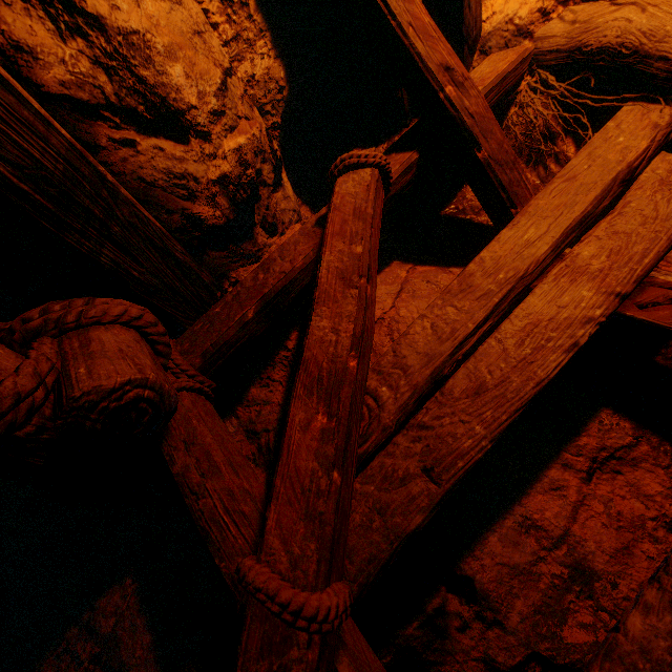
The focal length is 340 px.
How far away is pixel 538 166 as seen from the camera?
1.92m

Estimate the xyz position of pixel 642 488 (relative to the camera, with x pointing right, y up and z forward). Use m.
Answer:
(1.13, -0.56, 1.24)

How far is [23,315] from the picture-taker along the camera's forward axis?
1066 millimetres

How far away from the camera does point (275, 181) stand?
173 centimetres

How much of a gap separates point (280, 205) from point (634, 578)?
211 cm

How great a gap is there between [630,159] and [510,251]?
2.15ft

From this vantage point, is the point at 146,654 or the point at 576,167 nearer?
the point at 146,654

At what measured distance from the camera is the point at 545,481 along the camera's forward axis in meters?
1.31

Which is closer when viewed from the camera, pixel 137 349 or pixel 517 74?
pixel 137 349

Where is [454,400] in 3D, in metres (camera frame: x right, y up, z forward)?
(0.42, -0.23, 1.18)

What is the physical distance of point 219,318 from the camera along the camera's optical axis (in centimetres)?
151

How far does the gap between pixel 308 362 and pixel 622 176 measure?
1.52m

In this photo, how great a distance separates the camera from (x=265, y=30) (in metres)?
1.51

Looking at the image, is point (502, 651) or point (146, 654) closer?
point (502, 651)

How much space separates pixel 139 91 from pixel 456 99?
124 cm

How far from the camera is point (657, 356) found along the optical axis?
1.44m

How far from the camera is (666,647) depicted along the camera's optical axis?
0.77m

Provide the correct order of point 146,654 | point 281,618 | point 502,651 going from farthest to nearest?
1. point 146,654
2. point 502,651
3. point 281,618

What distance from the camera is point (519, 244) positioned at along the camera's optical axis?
1.39 metres

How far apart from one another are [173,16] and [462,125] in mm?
1180

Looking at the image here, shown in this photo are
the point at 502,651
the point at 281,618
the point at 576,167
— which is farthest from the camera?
the point at 576,167

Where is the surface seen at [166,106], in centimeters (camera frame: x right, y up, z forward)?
(-62, 83, 122)

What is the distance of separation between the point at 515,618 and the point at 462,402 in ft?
2.47
